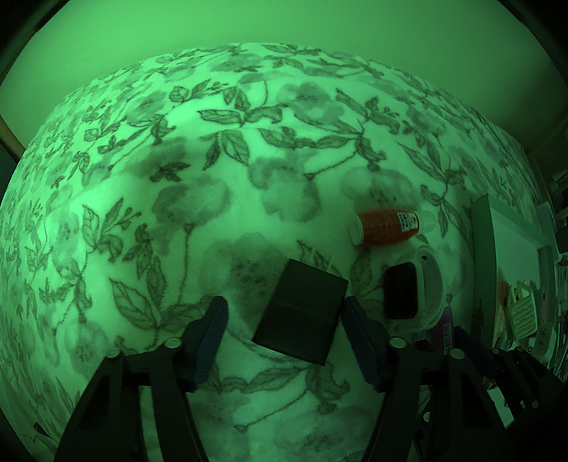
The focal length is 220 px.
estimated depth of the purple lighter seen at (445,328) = 12.1 cm
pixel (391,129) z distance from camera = 18.9 cm
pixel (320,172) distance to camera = 16.8 cm
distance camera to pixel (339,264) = 14.6 cm
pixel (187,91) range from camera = 20.3 cm
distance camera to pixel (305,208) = 15.8 cm
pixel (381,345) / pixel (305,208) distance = 10.9 cm
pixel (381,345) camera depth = 7.5 cm
